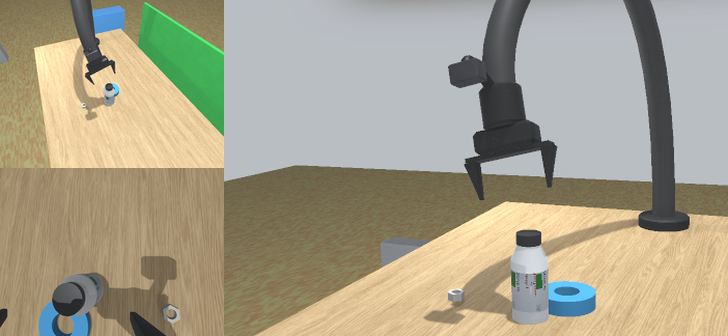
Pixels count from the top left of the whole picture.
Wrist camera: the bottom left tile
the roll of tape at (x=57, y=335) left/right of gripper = left
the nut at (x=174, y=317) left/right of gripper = right
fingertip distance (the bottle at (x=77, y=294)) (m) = 0.047
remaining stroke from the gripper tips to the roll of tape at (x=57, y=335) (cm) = 12.2
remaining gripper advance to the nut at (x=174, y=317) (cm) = 10.7
